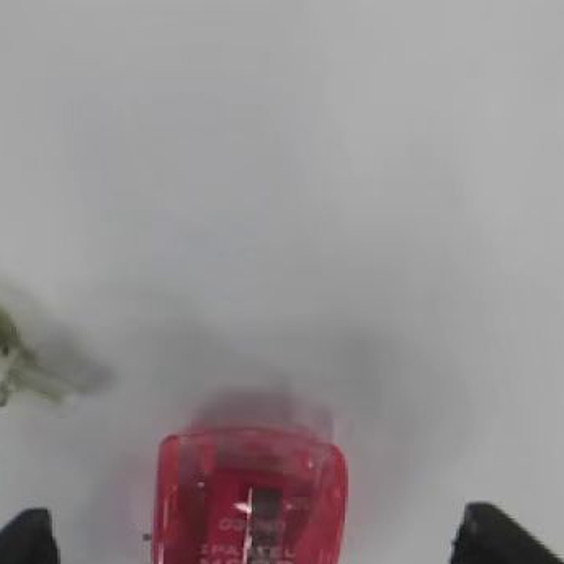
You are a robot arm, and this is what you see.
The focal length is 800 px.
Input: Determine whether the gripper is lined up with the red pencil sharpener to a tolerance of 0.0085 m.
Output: No.
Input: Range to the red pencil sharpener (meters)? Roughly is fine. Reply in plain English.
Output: The range from the camera to the red pencil sharpener is 0.15 m.
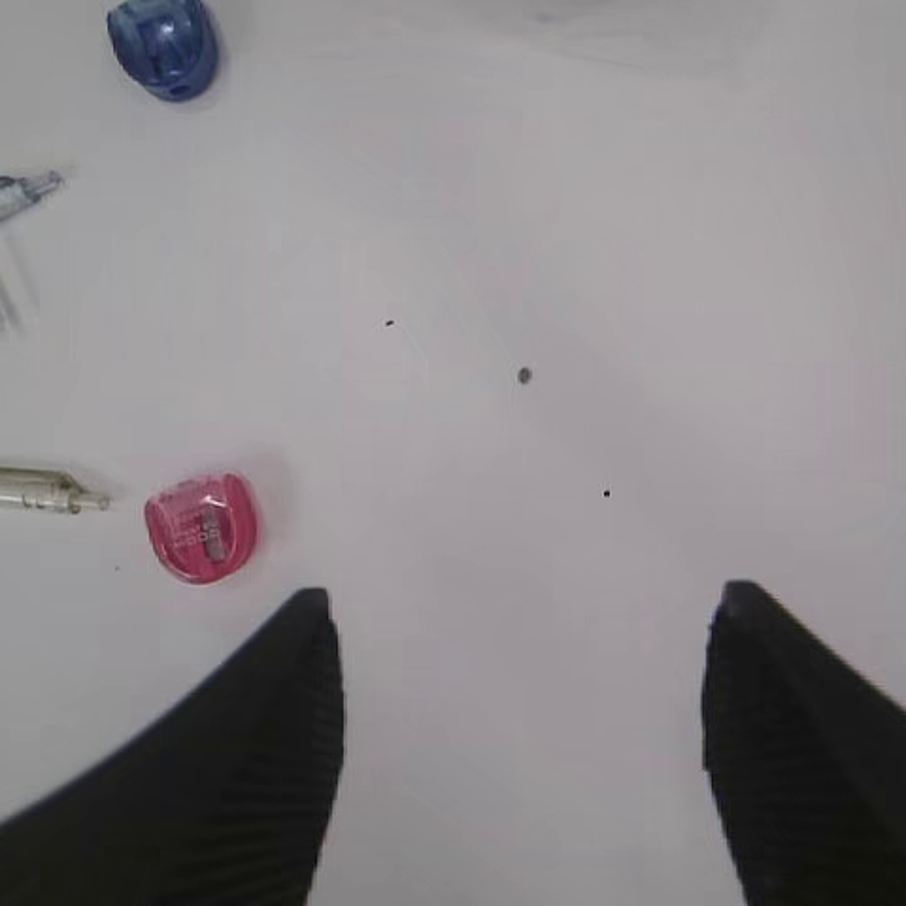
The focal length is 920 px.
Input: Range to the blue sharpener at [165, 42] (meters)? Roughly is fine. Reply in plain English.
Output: The range from the camera to the blue sharpener at [165, 42] is 0.36 m.
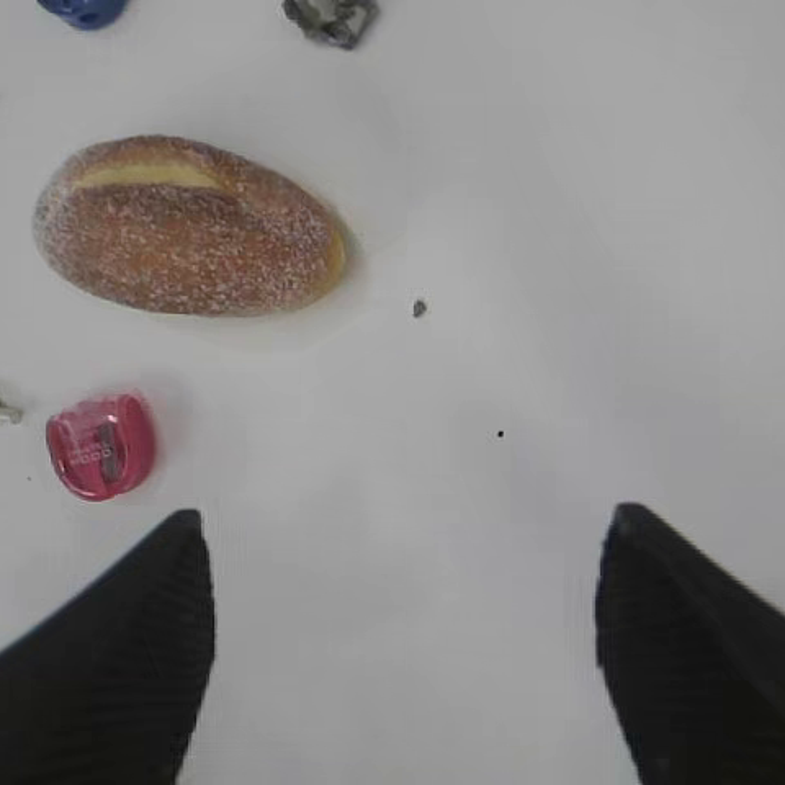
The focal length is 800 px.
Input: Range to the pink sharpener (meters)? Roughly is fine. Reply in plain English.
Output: The range from the camera to the pink sharpener is 0.32 m.
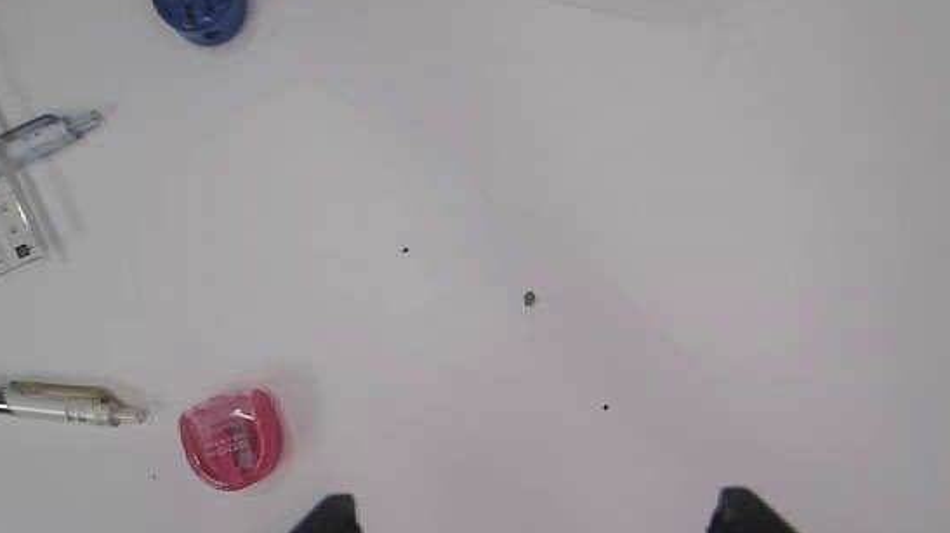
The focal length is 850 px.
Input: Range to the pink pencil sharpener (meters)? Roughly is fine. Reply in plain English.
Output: The range from the camera to the pink pencil sharpener is 0.36 m.
